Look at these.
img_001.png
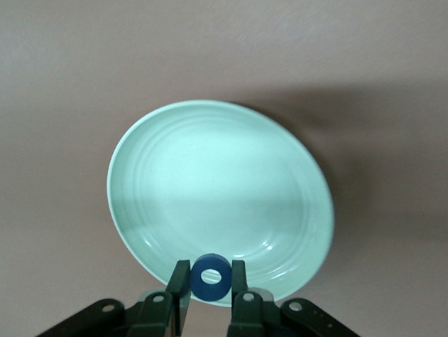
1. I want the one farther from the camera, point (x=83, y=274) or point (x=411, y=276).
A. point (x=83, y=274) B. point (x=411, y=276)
A
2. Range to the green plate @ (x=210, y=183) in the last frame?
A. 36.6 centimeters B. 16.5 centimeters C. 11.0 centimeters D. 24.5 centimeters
D
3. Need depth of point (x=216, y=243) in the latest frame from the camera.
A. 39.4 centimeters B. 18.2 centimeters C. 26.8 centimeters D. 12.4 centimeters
C
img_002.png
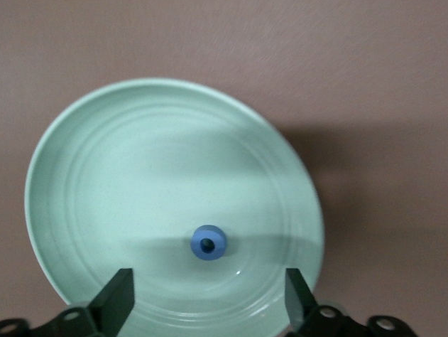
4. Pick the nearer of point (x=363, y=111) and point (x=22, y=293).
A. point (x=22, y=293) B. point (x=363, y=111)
B
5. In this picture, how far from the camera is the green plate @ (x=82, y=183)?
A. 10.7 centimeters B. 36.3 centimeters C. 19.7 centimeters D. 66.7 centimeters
C
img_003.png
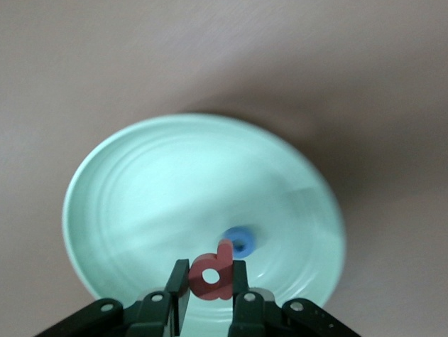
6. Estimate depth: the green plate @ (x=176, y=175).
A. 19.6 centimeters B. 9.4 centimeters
A
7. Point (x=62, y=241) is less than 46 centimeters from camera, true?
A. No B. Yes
B
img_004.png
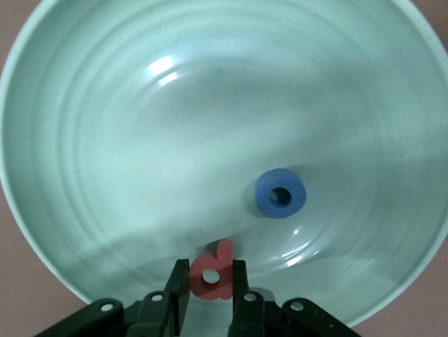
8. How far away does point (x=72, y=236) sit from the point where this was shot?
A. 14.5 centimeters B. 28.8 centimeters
A
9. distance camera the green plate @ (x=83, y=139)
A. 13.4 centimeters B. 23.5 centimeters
A
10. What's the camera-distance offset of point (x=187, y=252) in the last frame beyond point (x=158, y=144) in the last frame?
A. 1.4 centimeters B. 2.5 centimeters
B
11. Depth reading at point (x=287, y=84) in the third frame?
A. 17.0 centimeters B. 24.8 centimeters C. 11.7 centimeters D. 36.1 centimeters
A
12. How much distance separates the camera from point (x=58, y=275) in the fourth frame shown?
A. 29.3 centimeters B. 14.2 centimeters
B
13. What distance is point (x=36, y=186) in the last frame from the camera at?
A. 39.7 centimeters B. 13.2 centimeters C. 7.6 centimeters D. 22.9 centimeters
B
